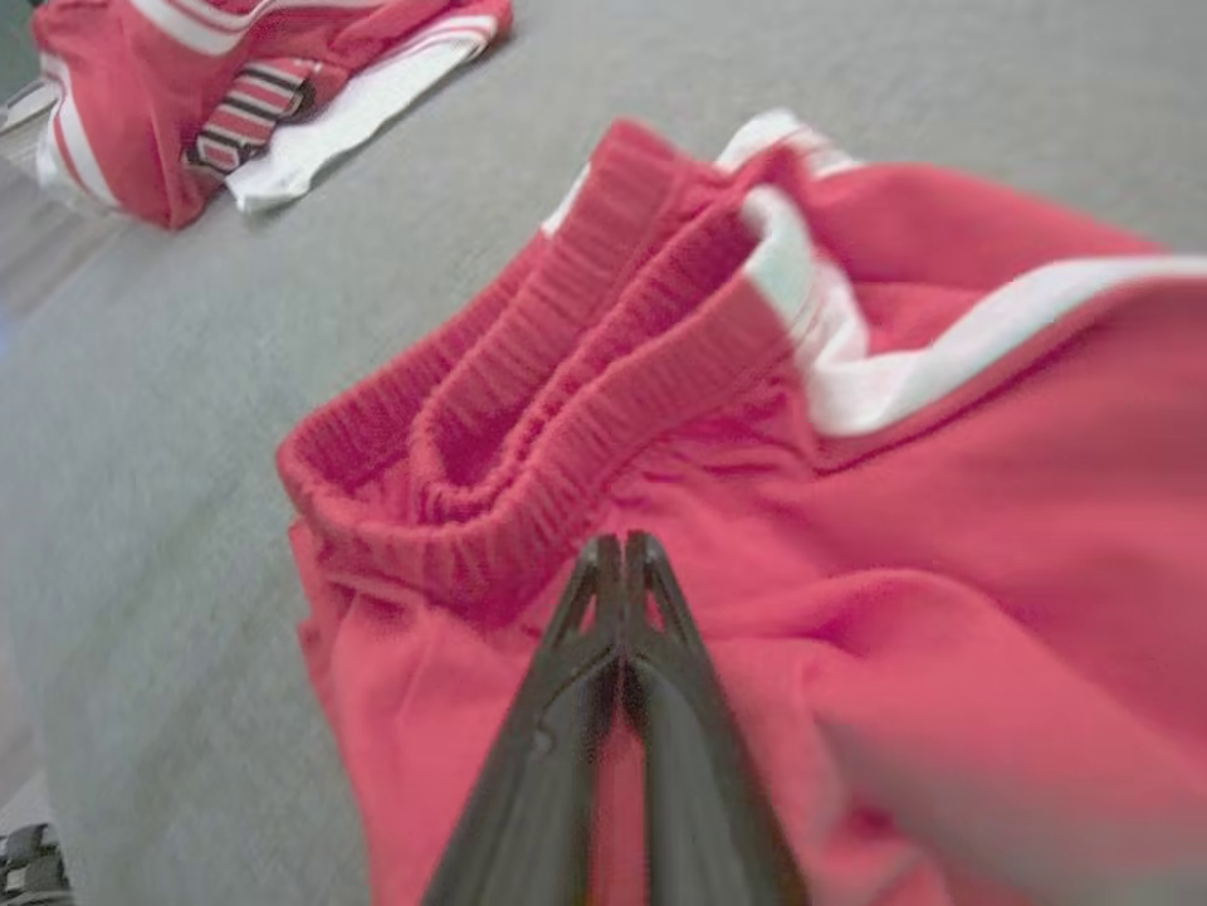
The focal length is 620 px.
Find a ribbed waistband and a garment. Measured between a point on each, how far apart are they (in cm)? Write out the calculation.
Ribbed waistband: at (619, 331), depth ≈ 12.1 cm
Garment: at (1005, 448), depth ≈ 10.1 cm
Difference in the image plane ≈ 6.8 cm
Depth difference = 12.1 - 10.1 = 2.0 cm
Straight-line distance = √(difference in the image plane² + depth difference²) = √(6.8² + 2.0²) = 7.1 cm
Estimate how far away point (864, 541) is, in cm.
10.9
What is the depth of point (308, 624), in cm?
14.3
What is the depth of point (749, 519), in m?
0.118
